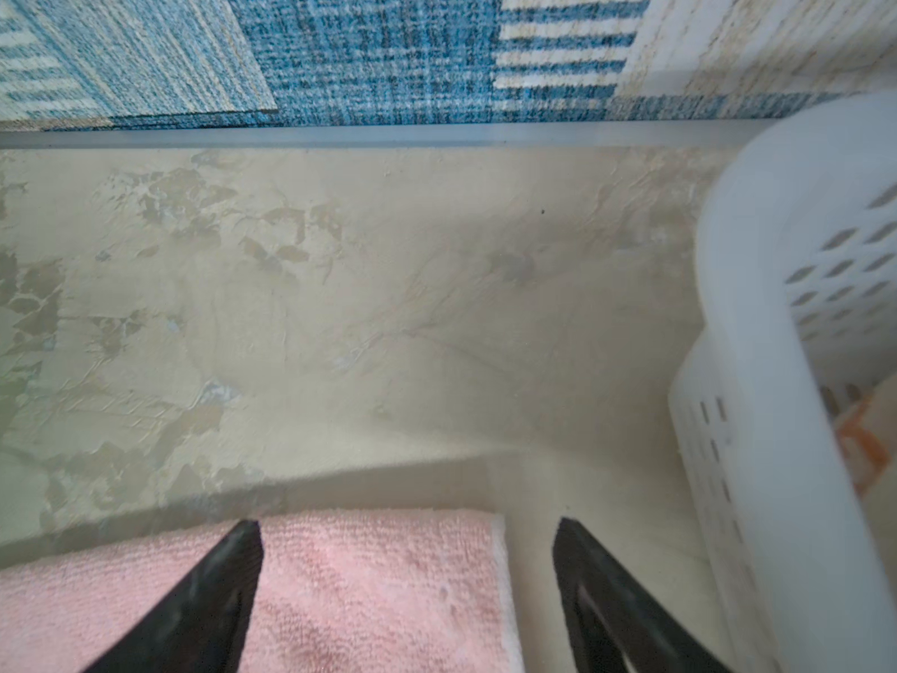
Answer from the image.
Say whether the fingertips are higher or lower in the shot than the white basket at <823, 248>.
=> Lower.
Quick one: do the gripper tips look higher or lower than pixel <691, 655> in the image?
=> Higher.
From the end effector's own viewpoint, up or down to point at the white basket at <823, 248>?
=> up
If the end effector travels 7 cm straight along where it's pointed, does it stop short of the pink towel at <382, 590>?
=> No.
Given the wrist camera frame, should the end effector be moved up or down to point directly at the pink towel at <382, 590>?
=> down
